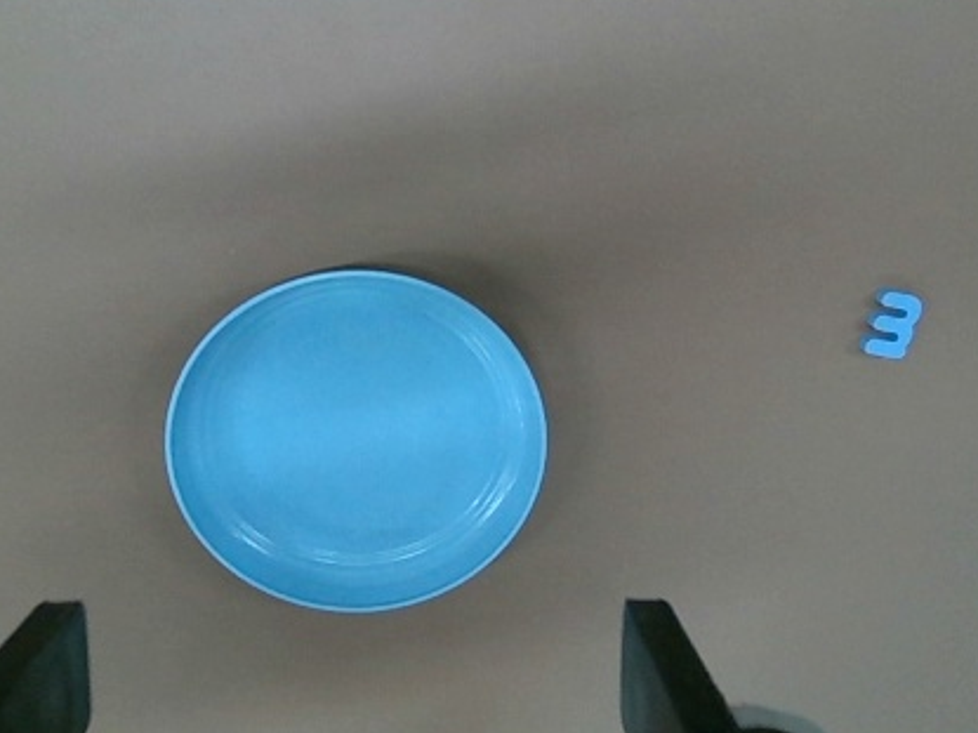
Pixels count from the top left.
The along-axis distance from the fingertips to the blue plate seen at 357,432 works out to 32.4 cm.
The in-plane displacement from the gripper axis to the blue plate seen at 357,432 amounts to 2.1 cm left and 5.0 cm down.
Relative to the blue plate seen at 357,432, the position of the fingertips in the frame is lower.
